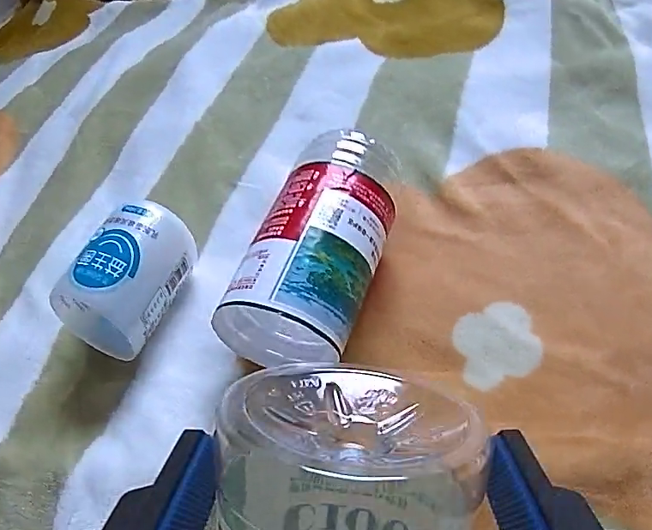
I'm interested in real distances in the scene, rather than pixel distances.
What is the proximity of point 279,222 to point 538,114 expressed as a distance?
0.216 meters

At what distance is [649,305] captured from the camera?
0.226m

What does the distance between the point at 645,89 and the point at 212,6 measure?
0.478 m

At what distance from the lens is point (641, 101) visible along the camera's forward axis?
32.4 centimetres

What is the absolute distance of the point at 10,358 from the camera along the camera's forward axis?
11.93 inches

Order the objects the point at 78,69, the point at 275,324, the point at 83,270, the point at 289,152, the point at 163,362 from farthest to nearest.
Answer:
the point at 78,69 → the point at 289,152 → the point at 163,362 → the point at 83,270 → the point at 275,324

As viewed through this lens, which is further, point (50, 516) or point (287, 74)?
point (287, 74)

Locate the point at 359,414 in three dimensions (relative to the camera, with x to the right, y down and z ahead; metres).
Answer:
(0.008, 0.034, 0.118)

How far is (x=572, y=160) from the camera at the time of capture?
1.009ft

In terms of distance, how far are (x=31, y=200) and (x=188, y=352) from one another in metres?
0.262

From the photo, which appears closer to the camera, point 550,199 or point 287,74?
point 550,199

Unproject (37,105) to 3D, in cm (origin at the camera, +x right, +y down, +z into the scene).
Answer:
(-31.7, -18.1, 50.0)

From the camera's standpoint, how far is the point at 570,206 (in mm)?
284

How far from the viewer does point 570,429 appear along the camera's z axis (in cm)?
20.0

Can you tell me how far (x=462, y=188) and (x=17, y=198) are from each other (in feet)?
1.269

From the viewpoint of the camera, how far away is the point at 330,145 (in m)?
0.275

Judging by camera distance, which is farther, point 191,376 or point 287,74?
point 287,74

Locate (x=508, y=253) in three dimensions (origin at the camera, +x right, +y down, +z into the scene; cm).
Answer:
(9.9, -0.7, 27.5)

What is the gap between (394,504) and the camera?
0.306ft

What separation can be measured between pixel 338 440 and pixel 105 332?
0.194m

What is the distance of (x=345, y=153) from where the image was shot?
0.269 metres

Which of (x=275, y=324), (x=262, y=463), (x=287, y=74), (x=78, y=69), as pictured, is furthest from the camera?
(x=78, y=69)

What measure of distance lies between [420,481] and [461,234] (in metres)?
0.213
